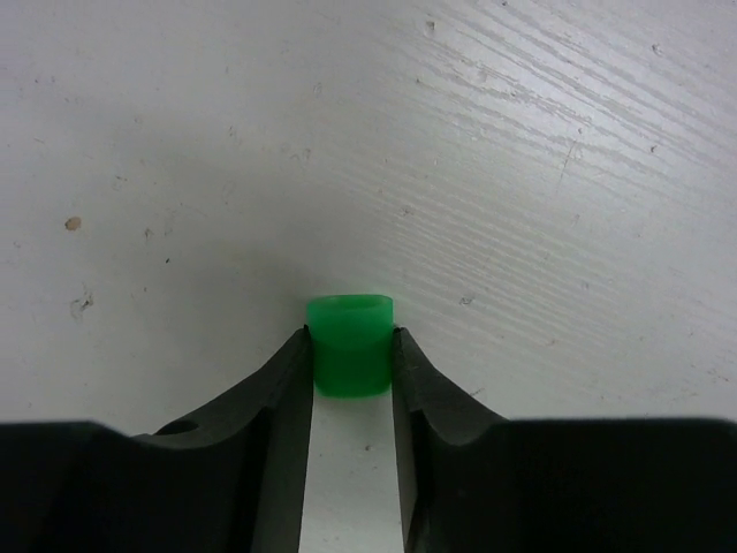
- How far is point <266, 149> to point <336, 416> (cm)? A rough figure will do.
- 9 centimetres
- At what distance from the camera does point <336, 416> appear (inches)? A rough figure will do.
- 6 inches
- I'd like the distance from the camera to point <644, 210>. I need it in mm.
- 140 millimetres
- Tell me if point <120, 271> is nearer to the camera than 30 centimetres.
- yes
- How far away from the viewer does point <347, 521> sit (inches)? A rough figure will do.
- 7 inches
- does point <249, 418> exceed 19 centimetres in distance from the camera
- no
